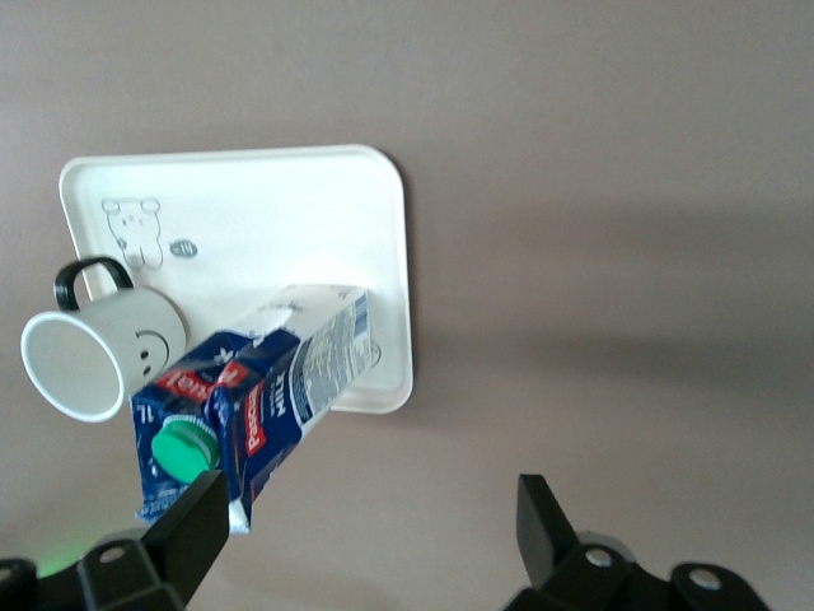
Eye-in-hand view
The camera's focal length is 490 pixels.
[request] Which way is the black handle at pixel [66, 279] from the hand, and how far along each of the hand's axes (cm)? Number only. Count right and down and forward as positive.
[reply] (-25.5, -5.6, 22.7)
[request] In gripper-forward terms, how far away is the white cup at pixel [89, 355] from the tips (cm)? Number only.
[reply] 27.5
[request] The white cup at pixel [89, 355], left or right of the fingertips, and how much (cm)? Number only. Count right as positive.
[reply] -27.3
